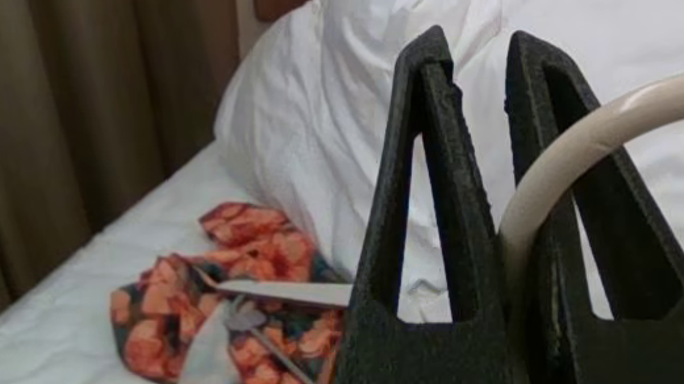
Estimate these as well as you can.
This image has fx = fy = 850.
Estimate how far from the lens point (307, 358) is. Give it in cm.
92.6
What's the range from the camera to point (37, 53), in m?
1.778
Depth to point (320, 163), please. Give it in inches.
42.2
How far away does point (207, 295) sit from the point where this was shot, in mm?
1016
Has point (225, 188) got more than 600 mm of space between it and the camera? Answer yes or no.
yes
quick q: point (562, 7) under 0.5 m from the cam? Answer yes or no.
no
